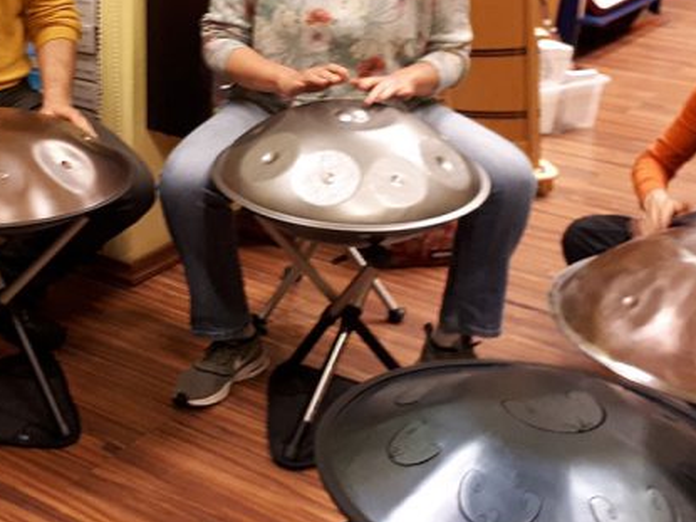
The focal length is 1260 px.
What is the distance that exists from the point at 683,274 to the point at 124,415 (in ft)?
4.78

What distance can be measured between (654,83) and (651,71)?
16cm

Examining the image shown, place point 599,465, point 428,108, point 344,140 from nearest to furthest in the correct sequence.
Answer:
point 599,465
point 344,140
point 428,108

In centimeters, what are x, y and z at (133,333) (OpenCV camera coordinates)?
(-53, 18, 308)

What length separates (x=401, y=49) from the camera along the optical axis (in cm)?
287

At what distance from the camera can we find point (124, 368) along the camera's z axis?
2922 mm

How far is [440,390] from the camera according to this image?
59.3 inches

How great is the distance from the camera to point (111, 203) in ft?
7.66

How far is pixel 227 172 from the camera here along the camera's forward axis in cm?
231

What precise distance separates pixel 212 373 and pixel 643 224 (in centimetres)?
99

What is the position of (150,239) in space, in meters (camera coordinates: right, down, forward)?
(-0.53, -0.06, 3.33)

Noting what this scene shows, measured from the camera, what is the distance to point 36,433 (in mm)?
2630

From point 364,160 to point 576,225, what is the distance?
0.78 meters

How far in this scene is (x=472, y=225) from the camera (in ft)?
9.16

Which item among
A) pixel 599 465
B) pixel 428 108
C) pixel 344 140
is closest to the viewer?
pixel 599 465

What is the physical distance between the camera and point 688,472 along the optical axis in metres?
1.42

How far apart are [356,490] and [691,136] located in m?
1.57

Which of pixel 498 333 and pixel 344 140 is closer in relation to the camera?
pixel 344 140

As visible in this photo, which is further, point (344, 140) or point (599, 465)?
point (344, 140)

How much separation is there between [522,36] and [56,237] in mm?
1526

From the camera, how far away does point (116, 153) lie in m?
2.51

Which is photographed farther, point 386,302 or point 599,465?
point 386,302

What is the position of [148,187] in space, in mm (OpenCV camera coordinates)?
(-478, -177, 2993)
